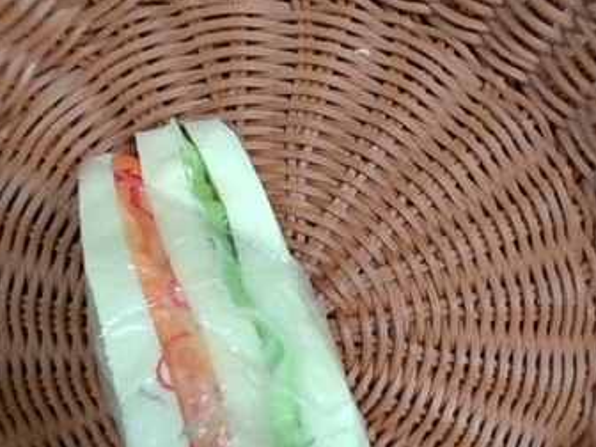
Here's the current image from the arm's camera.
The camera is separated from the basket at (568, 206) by 22.3 cm.
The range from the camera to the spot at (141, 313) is 15.5 cm.
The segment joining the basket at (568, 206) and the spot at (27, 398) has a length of 18.7 cm.
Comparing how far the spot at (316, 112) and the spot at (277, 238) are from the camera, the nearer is the spot at (277, 238).
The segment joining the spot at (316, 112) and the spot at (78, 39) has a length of 7.7 cm.
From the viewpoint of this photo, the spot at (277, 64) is 22.2 cm away.
